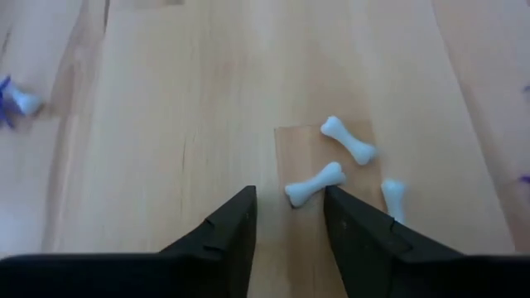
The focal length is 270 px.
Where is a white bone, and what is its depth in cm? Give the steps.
Pixel: (297, 196)
Endpoints: (288, 198), (342, 170)
Apparent span = √((342 - 288)² + (198 - 170)²) = 61 px
True span ≈ 2.5 cm
Depth = focal length × true span / apparent span = 270 × 2.5 / 61 = 11.1 cm
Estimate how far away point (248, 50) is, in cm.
13.5
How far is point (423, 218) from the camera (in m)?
0.105
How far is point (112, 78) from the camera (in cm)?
13.5
